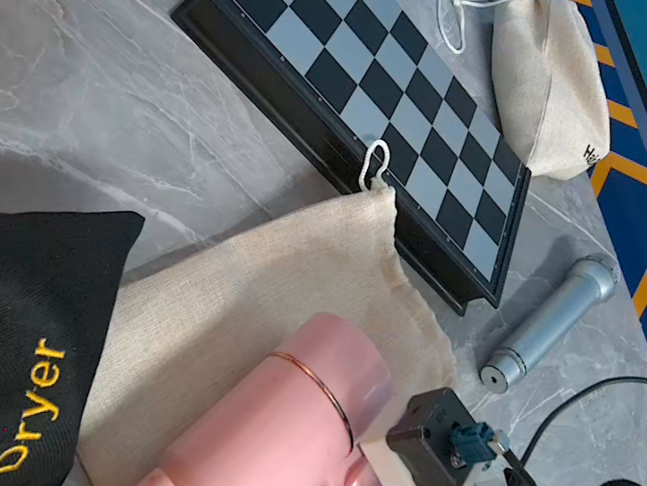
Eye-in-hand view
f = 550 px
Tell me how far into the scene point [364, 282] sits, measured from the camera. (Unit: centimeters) I'd say 41 cm.
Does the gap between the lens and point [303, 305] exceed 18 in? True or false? false
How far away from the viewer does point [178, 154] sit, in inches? About 14 in from the camera.
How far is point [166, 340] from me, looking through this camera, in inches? That's 12 in.
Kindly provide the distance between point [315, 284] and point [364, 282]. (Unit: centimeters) 5 cm or so.
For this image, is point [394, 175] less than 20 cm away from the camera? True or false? false
